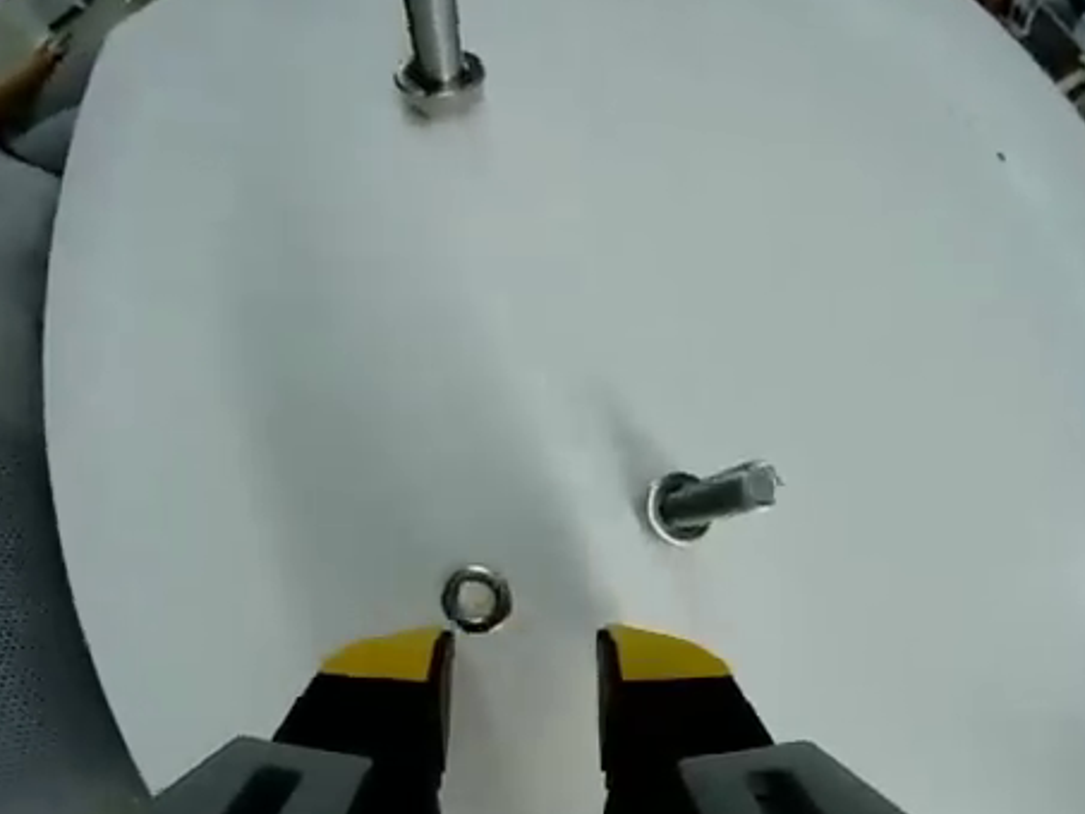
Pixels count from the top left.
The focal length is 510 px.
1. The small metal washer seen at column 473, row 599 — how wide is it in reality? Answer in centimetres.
About 2.0 cm
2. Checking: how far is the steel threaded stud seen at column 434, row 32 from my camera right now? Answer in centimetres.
About 14.9 cm
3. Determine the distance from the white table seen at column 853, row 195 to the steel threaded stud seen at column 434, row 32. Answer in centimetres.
About 19.2 cm
